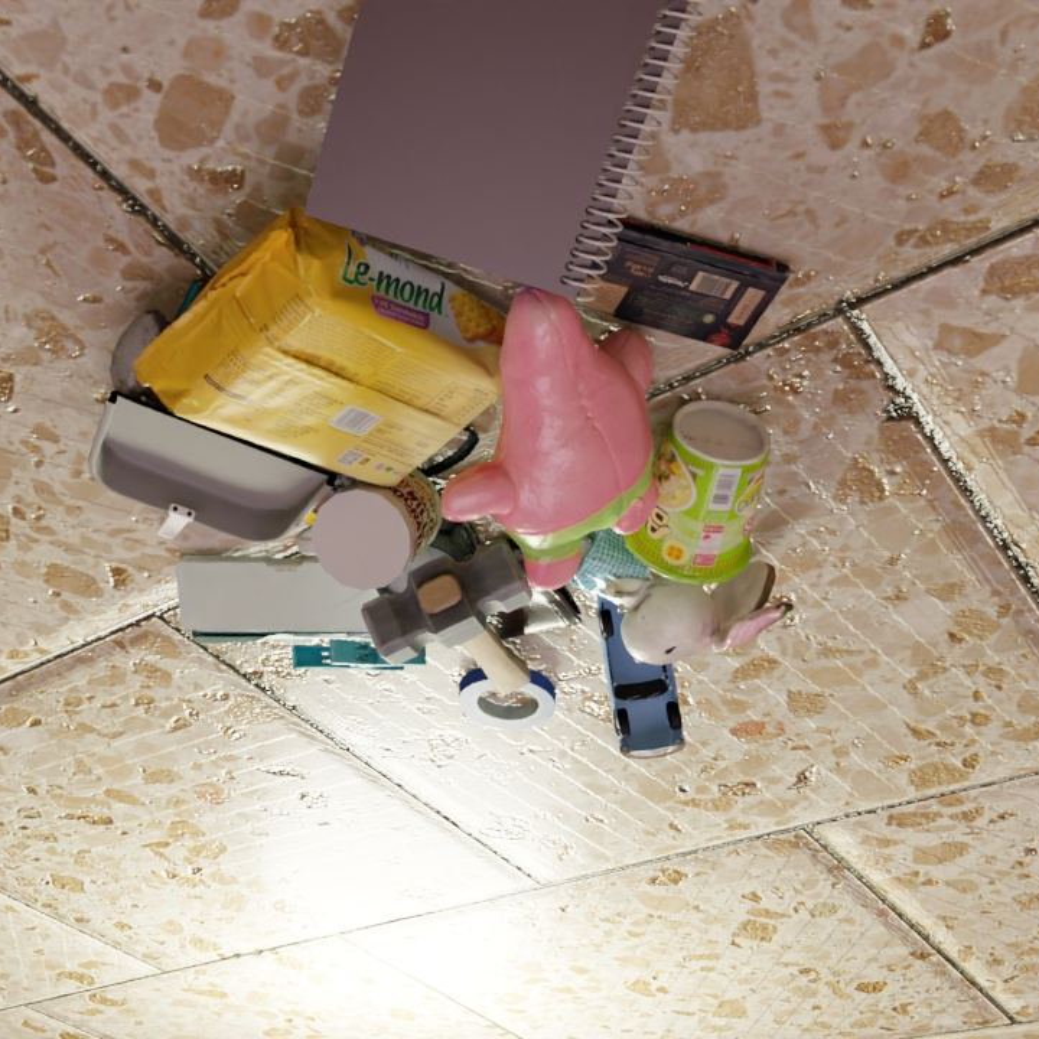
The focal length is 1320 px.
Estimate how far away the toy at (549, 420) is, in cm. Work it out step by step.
Edges: (626, 329), (534, 587)
True span ≈ 18.1 cm
Span in the image = √((626 − 534)² + (587 − 329)²) = 274 px
Depth = focal length × true span ÷ span in the image = 1320 × 18.1 ÷ 274 = 87.2 cm
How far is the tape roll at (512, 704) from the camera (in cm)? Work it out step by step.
Edges: (459, 697), (555, 701)
True span ≈ 9.3 cm
Span in the image = √((555 − 459)² + (701 − 697)²) = 96 px
Depth = focal length × true span ÷ span in the image = 1320 × 9.3 ÷ 96 = 127.9 cm
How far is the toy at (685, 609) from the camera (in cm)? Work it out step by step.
Edges: (619, 626), (791, 603)
True span ≈ 13.7 cm
Span in the image = √((791 − 619)² + (626 − 603)²) = 174 px
Depth = focal length × true span ÷ span in the image = 1320 × 13.7 ÷ 174 = 103.9 cm
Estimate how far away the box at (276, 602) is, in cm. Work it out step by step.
Edges: (178, 596), (377, 593)
True span ≈ 17.7 cm
Span in the image = √((377 − 178)² + (596 − 593)²) = 199 px
Depth = focal length × true span ÷ span in the image = 1320 × 17.7 ÷ 199 = 117.4 cm
